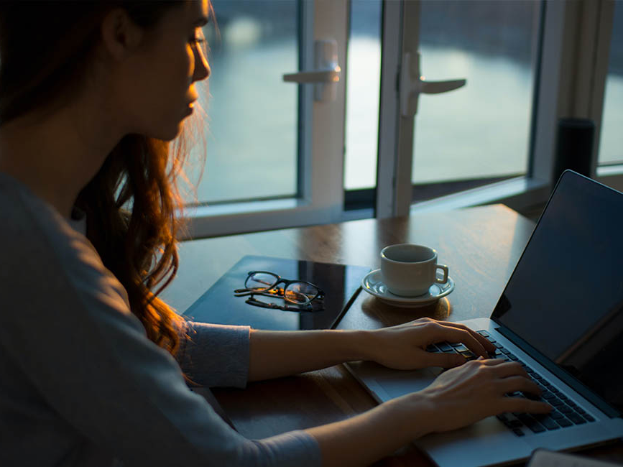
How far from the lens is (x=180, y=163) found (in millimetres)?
1031

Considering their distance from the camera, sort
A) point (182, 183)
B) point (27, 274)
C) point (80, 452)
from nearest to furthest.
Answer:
point (27, 274)
point (80, 452)
point (182, 183)

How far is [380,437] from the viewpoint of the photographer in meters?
0.72

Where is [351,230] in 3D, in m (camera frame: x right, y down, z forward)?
(0.08, -0.01, 1.42)

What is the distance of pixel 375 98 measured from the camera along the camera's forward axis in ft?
7.60

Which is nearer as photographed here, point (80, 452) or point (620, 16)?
point (80, 452)

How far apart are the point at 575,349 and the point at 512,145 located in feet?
6.14

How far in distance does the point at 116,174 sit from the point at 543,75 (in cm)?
206

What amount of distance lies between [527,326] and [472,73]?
1612mm

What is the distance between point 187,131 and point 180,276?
32 centimetres

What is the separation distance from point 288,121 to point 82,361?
169 cm

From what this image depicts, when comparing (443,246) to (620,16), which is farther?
(620,16)

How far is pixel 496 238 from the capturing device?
137cm

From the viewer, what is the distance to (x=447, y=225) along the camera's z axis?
145 centimetres

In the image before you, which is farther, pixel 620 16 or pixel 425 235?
pixel 620 16

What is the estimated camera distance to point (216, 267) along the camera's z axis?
1.26 meters

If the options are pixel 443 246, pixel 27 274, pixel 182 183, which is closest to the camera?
pixel 27 274

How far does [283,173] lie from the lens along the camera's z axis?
2261mm

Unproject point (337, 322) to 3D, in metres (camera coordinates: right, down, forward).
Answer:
(0.04, 0.13, 1.03)

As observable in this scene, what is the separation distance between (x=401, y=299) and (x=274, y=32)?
1269 millimetres

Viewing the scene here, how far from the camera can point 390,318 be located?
1.04 m

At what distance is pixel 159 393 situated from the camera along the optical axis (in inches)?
25.0

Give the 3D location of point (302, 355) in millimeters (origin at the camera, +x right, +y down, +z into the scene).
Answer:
(-12, 161, 900)
